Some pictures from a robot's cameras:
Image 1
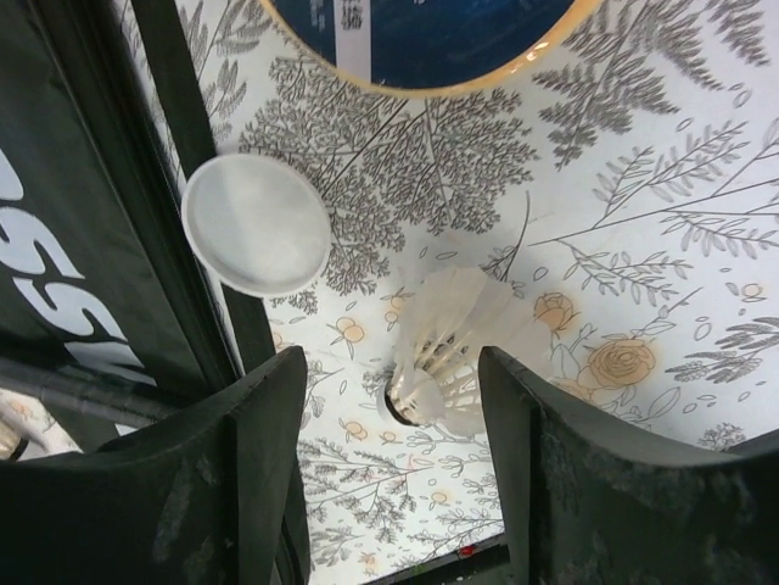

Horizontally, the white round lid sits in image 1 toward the left.
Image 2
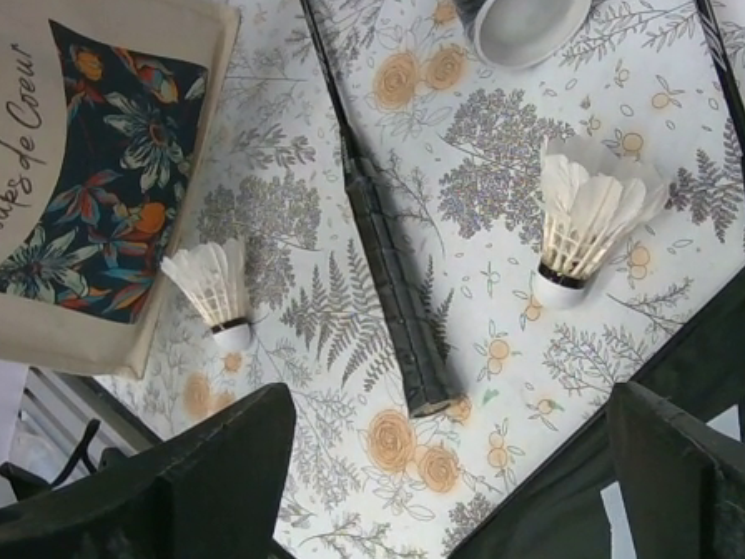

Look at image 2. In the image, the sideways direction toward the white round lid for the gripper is right.
